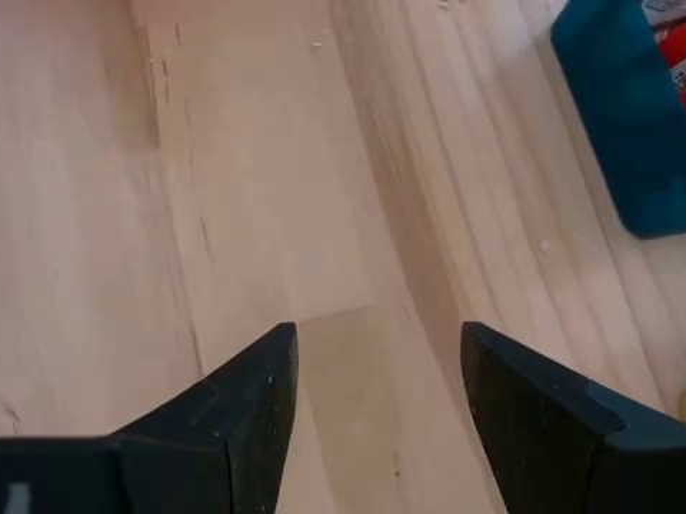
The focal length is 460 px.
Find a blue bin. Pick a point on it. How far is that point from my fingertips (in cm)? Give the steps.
Where the fingertips would meet: pixel (386, 338), depth ≈ 10.9 cm
Blue bin: pixel (645, 140), depth ≈ 27.1 cm
Ahead = object depth - fingertip depth = 27.1 - 10.9 = 16.2 cm
Right of the fingertips ≈ 16.9 cm
Down from the fingertips ≈ -8.9 cm
Total distance = sqrt(ahead^2 + right^2 + down^2) = sqrt(16.2^2 + 16.9^2 + (-8.9)^2) = 25.0 cm
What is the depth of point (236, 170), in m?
0.245
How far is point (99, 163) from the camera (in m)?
0.228
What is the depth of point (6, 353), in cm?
19.8
